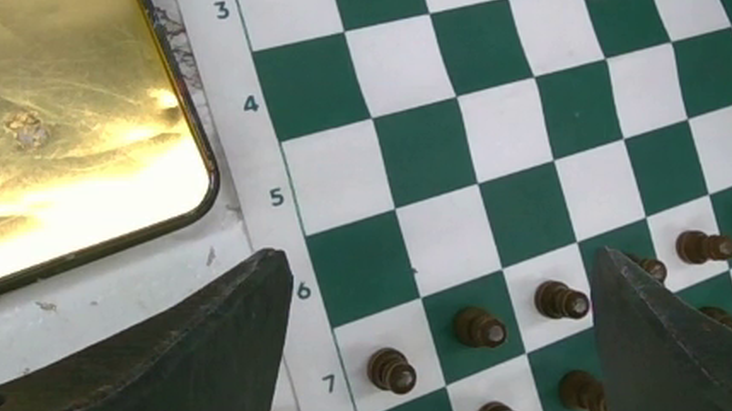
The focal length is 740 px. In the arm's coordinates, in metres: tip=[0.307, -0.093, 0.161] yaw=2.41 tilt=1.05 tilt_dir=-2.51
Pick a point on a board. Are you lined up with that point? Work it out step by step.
Board: pixel (534, 74)
Going straight down, the gripper lands at: (323, 272)
Gap right in the picture ≈ 0.087 m
Gap up in the picture ≈ 0.085 m
Picture right, in the arm's axes = (cos(yaw), sin(yaw)) = (cos(2.41), sin(2.41)) = (-0.744, 0.668)
Picture up, in the arm's axes = (-sin(yaw), cos(yaw)) = (-0.668, -0.744)
Move = gap right × picture right + gap up × picture up = 0.087 × (-0.744, 0.668) + 0.085 × (-0.668, -0.744) = (-0.122, -0.005) m
Goal = tip + move = (0.307, -0.093) + (-0.122, -0.005) = (0.185, -0.098) m
Distance to move = √((-0.122)² + (-0.005)²) = 0.122 m
Lined up (within 0.02 m)? 0.122 ≥ 0.02, so no
